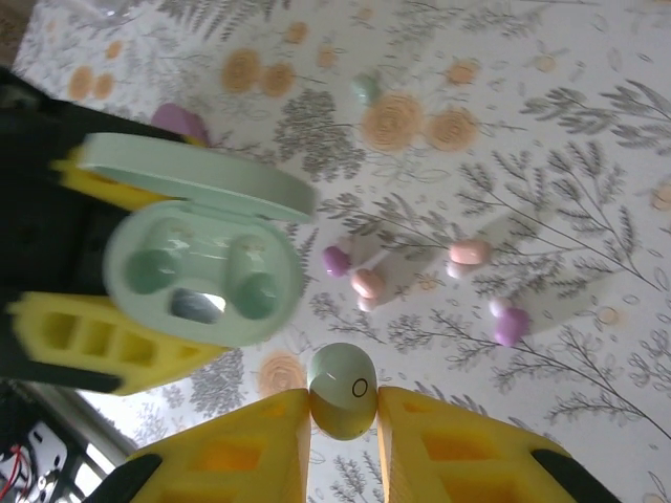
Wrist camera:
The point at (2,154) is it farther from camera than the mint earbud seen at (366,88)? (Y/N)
N.

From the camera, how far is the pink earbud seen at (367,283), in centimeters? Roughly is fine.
Approx. 26 centimeters.

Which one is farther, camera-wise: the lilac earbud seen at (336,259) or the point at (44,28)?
The point at (44,28).

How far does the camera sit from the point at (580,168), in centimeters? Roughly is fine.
Approx. 23 centimeters.

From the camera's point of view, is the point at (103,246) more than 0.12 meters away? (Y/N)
Y.

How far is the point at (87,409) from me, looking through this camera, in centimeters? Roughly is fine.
Approx. 37 centimeters.

